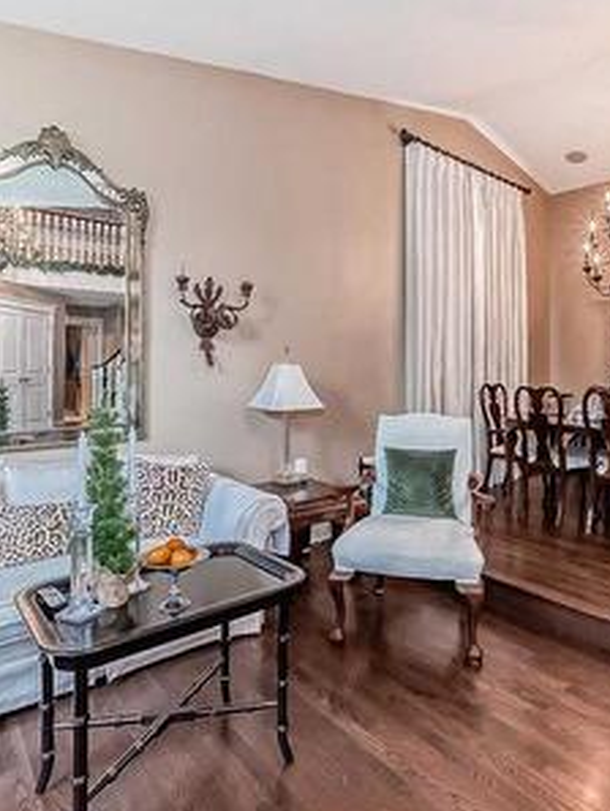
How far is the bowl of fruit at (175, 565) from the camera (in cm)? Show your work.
Endpoints: (174, 536), (174, 614)
Physical size ≈ 27.2 cm
Size in pixels = 614 - 536 = 78 px
Focal length ≈ 610 px
Distance = focal length * physical size / size in pixels = 610 * 27.2 / 78 = 212.7 cm
